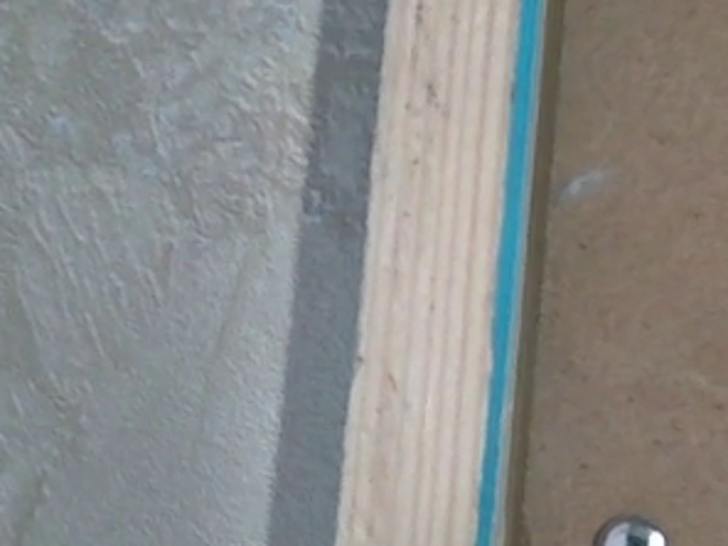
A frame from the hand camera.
Of pixel <702, 333> and pixel <306, 293>, the more remote from the camera is pixel <306, 293>.
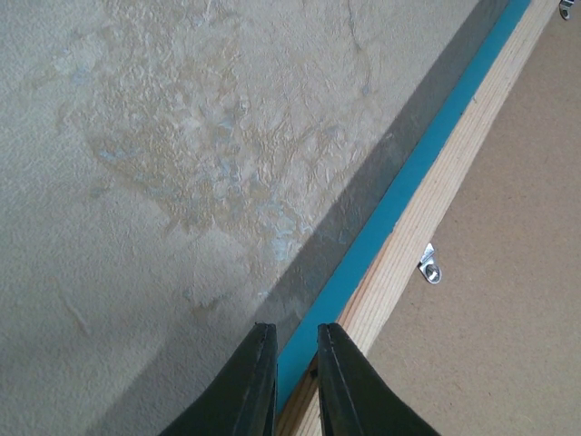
Of pixel <90, 293> and pixel <368, 61>, the more remote from the camera is pixel <368, 61>.
